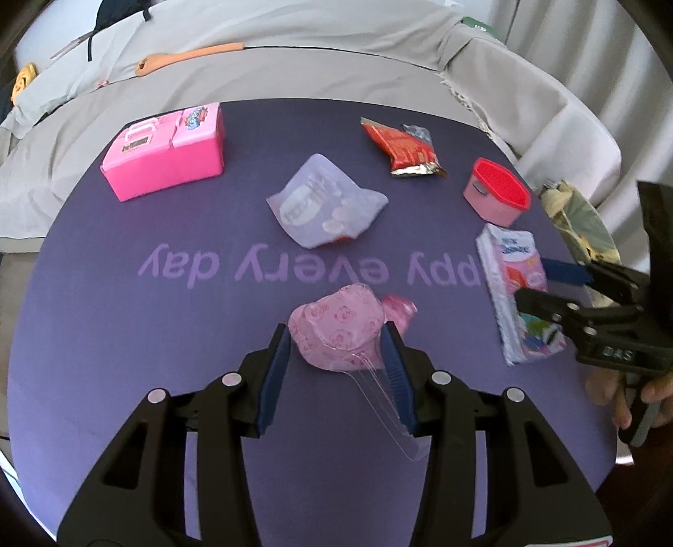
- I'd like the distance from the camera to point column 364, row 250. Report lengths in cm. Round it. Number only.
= 17
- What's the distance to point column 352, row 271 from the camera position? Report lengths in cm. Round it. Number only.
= 16
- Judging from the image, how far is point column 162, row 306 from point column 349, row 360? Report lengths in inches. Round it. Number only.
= 5
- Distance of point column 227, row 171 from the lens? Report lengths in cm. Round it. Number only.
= 20
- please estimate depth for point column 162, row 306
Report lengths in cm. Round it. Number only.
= 13
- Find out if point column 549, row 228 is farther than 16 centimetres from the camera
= Yes.
